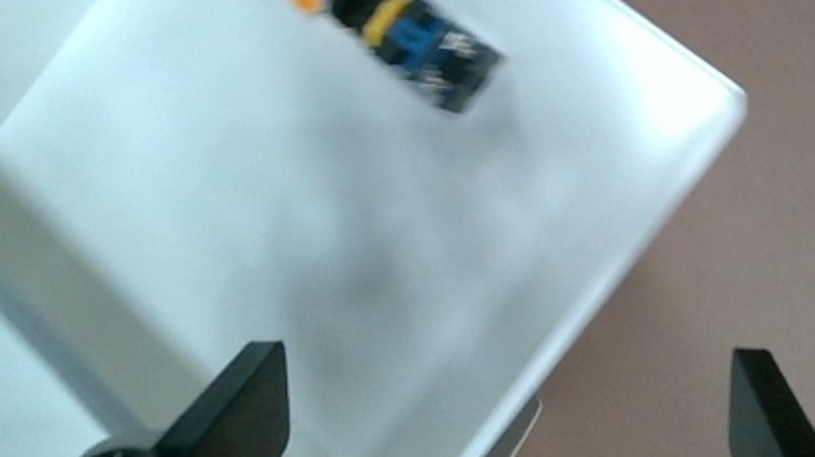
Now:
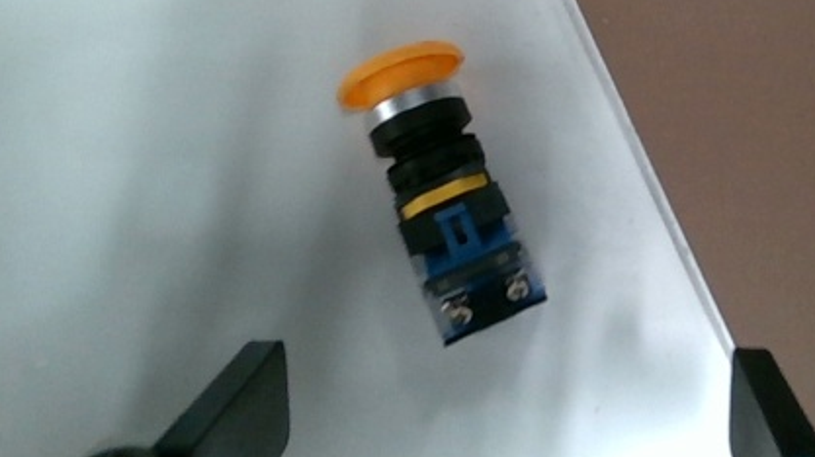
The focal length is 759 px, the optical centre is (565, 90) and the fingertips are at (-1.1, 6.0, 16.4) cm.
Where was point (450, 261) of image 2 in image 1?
[416, 57]
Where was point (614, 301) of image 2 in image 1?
[552, 34]
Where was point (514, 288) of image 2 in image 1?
[462, 48]
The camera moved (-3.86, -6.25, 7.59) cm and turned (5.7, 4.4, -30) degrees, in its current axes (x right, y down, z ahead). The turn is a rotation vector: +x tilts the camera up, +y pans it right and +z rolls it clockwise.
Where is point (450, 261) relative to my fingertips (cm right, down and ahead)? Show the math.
Same point in image 1: (416, 57)
Lens distortion: small
With the camera's turn undone = (416, 57) rotated by (-5.7, -4.4, 30) degrees = (376, 43)
Parallax in y = 43 - 261 = -218 px
Pixels from centre = 43 - 90 = -47 px
Depth = (focal length × move down - pixels from centre × move ahead) / parallax = (759 × (-6.25) - (-47) × 7.59) / (-218) = (-4743.75 - (-356.73)) / (-218) = -4387.02 / (-218) = 20.1 cm
Right of the camera = (x - centre x) × depth / focal length = (450 - 565) × 20.1 / 759 = -3.0 cm
Down from the camera = (y - centre y) × depth / focal length = (261 - 90) × 20.1 / 759 = 4.5 cm
From the fingertips = (right, down, depth) - fingertips = (-3.0, 4.5, 20.1) - (-1.1, 6.0, 16.4) = (-1.9, -1.5, 3.7) cm
Between the fingers? no
